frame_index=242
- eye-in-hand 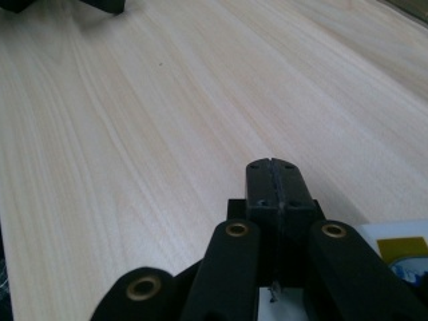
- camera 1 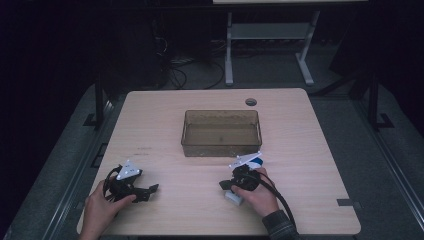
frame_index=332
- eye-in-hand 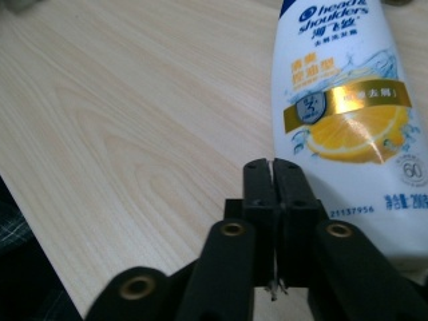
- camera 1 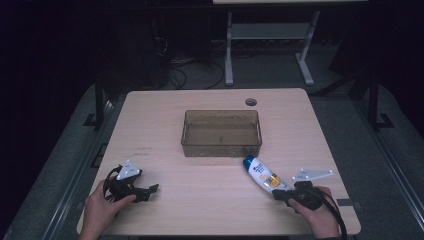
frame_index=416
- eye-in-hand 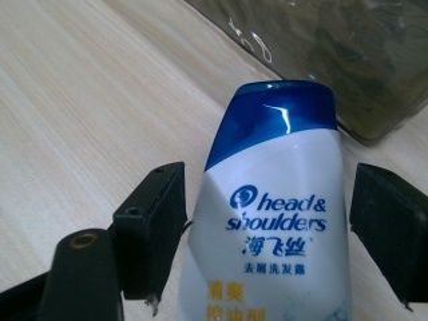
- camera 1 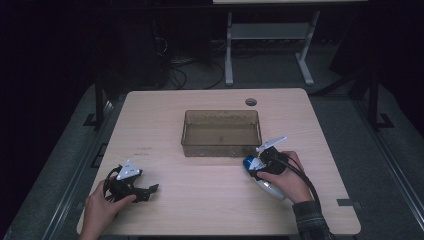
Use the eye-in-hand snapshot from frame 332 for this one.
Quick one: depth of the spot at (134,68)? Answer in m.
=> about 0.224 m
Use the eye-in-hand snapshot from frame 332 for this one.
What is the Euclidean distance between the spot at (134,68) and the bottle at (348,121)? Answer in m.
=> about 0.170 m
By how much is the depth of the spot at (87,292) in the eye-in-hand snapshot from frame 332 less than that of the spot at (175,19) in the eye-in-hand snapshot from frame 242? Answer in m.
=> 0.057 m
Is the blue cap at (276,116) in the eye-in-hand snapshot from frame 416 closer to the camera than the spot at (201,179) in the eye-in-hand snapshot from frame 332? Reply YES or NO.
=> YES
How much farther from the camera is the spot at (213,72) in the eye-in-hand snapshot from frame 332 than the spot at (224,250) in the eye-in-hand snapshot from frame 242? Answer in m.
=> 0.131 m
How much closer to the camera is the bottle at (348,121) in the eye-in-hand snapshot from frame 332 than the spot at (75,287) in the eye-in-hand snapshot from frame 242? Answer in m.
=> 0.037 m
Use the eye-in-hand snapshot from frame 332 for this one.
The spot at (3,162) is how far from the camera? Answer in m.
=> about 0.223 m
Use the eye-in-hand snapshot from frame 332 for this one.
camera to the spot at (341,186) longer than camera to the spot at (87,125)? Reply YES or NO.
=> NO
